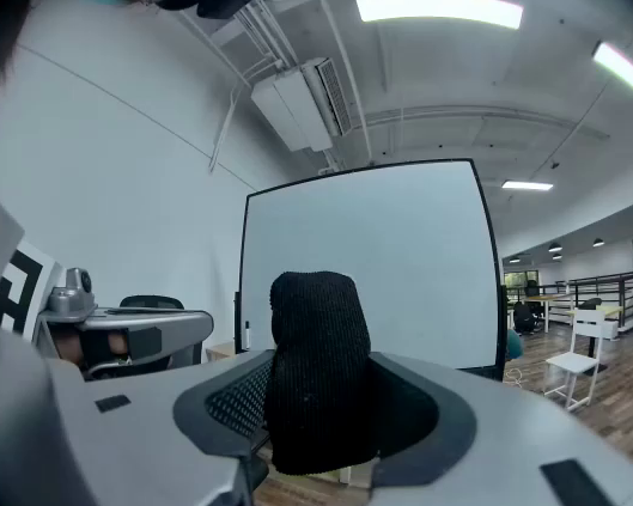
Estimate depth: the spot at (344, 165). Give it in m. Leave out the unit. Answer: 2.871
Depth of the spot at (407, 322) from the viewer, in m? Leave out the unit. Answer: 0.614
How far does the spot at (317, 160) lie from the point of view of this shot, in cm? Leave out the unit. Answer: 308.0
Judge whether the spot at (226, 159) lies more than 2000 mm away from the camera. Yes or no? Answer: No
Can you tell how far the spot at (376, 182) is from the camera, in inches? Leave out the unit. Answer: 30.9
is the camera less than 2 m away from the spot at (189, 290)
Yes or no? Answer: Yes
